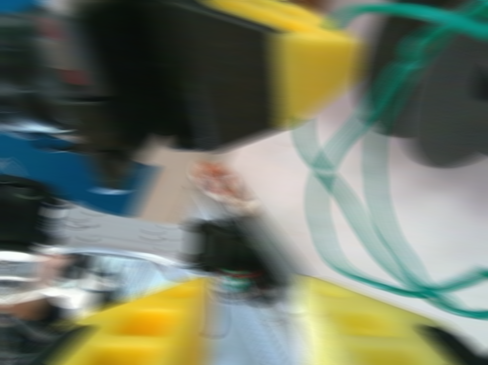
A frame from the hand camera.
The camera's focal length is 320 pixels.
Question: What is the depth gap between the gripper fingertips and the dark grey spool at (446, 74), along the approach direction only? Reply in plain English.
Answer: 18.6 cm forward.

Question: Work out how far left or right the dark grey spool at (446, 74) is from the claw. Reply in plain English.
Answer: 14.9 cm to the right or so.

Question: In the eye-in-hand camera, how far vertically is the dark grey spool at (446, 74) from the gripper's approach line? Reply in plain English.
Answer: Estimate: 3.5 cm up.

